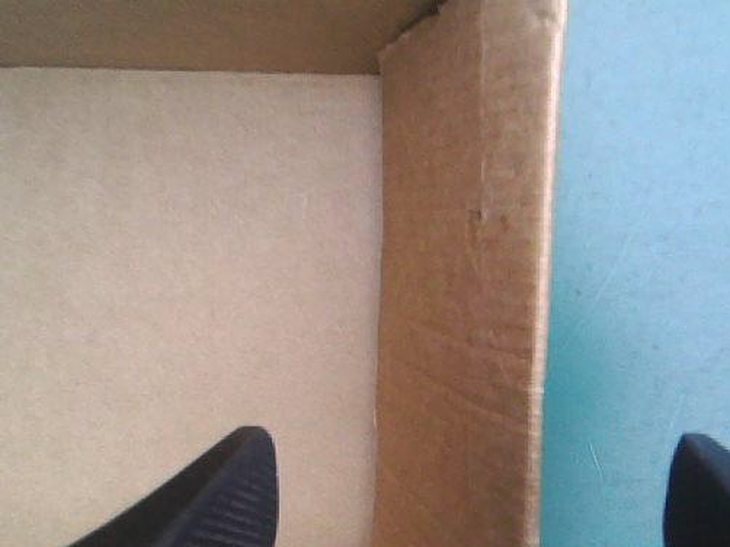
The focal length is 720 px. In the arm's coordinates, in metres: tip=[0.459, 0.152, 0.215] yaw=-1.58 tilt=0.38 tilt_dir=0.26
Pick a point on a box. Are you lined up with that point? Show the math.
Box: at (277, 227)
Spot straight below the gripper: (504, 387)
Error right in the picture ≈ -0.080 m
Error up in the picture ≈ 0.053 m
Picture right, in the arm's axes = (cos(yaw), sin(yaw)) = (cos(-1.58), sin(-1.58)) = (-0.009, -1.000)
Picture up, in the arm's axes = (-sin(yaw), cos(yaw)) = (1.000, -0.009)
Move = error right * picture right + error up * picture up = -0.080 * (-0.009, -1.000) + 0.053 * (1.000, -0.009) = (0.054, 0.080) m
Goal = tip + move = (0.459, 0.152) + (0.054, 0.080) = (0.513, 0.232) m
Distance to move = sqrt(0.054^2 + 0.080^2) = 0.097 m
Lined up (within 0.02 m)? 0.097 >= 0.02, so no
